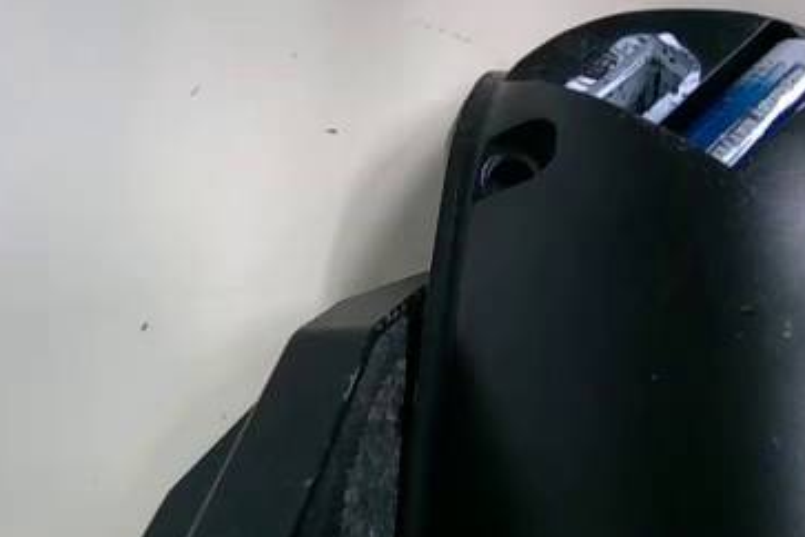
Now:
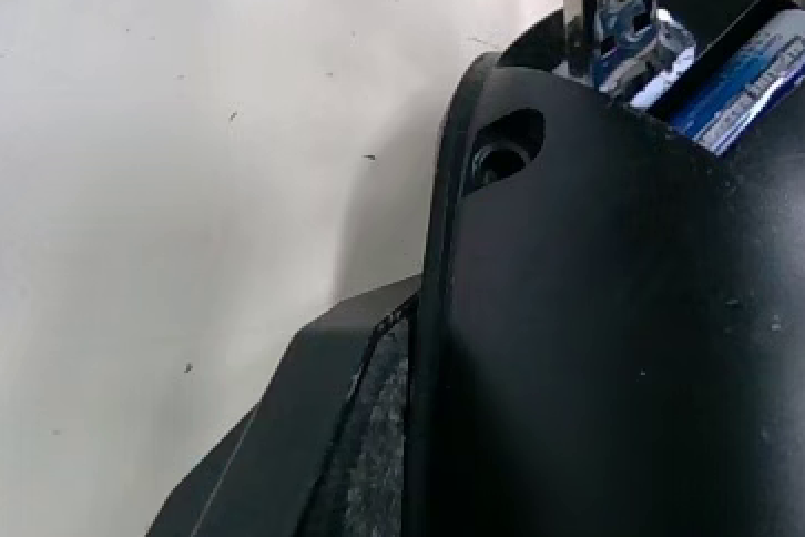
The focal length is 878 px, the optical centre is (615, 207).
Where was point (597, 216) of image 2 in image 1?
moved
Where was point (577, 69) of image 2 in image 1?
moved
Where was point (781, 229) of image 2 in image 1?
moved
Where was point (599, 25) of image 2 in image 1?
moved
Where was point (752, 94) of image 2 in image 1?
moved
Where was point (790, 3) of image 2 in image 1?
moved
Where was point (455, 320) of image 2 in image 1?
on the gripper
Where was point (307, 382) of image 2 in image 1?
on the gripper
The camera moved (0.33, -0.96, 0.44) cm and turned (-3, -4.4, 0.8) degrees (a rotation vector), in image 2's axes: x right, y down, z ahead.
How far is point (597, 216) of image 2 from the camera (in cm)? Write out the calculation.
Match in image 1: it moved, so can't triangulate
Depth ≈ 8.3 cm
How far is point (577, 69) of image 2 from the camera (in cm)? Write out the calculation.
Match in image 1: it moved, so can't triangulate
Depth ≈ 9.9 cm
